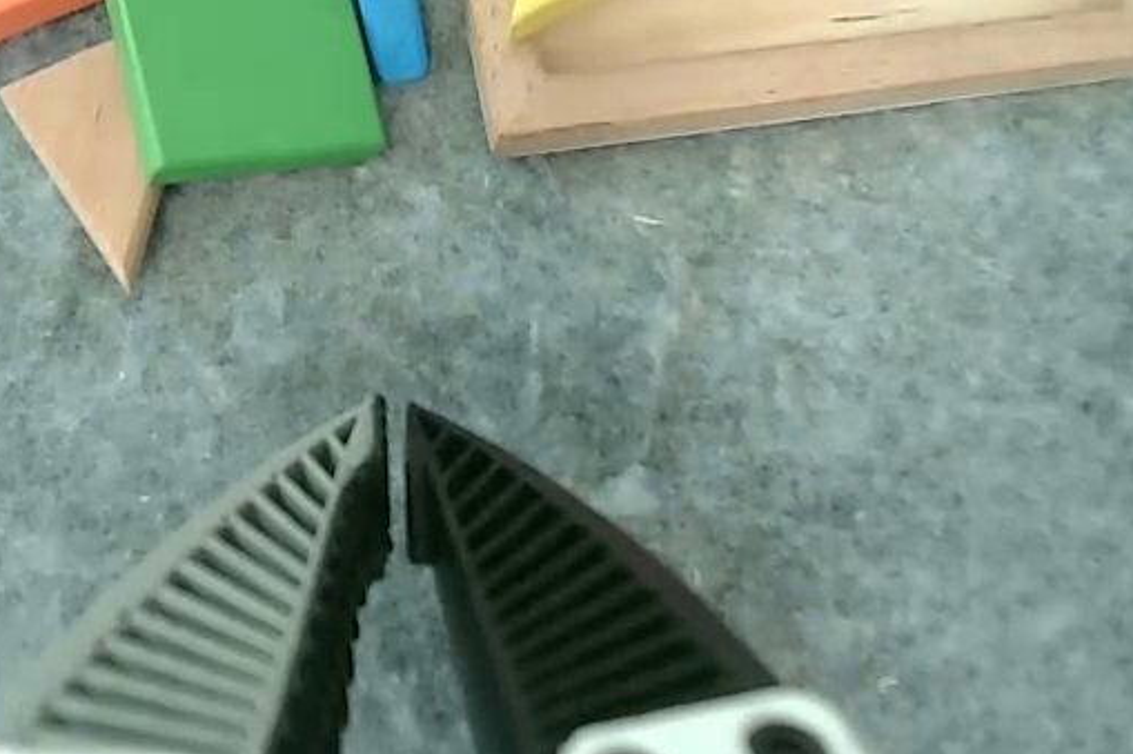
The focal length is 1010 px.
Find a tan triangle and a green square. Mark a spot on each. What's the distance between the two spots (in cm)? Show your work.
Tan triangle: pixel (70, 112), depth ≈ 15.3 cm
Green square: pixel (232, 23), depth ≈ 15.3 cm
Gap in the image plane ≈ 2.8 cm
Depth gap = 15.3 - 15.3 = 0.0 cm
Total distance = √(gap in the image plane² + depth gap²) = √(2.8² + 0.0²) = 2.8 cm
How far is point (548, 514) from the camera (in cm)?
10.9
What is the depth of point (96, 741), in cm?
8.0
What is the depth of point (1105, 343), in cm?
16.6
